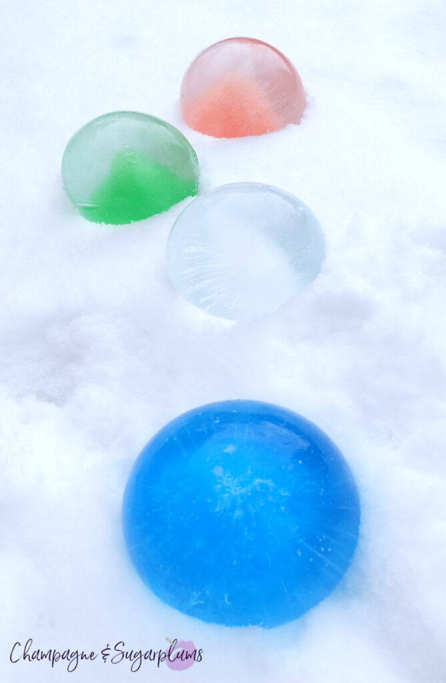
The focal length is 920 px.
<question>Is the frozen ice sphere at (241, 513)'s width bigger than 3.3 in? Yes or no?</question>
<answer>Yes</answer>
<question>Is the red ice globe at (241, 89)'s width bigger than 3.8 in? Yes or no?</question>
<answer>Yes</answer>
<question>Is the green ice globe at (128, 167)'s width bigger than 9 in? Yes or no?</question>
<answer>No</answer>
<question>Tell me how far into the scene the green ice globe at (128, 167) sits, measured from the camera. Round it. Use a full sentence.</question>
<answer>The camera sees the green ice globe at (128, 167) at a depth of 92 cm.</answer>
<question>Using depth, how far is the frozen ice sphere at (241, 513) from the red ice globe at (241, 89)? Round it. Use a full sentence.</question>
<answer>The red ice globe at (241, 89) lies at a distance from the frozen ice sphere at (241, 513) of about 52 cm.</answer>
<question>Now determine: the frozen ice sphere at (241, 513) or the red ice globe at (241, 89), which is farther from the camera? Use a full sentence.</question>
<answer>Of the pair the frozen ice sphere at (241, 513) and the red ice globe at (241, 89), the one farther out is the red ice globe.</answer>
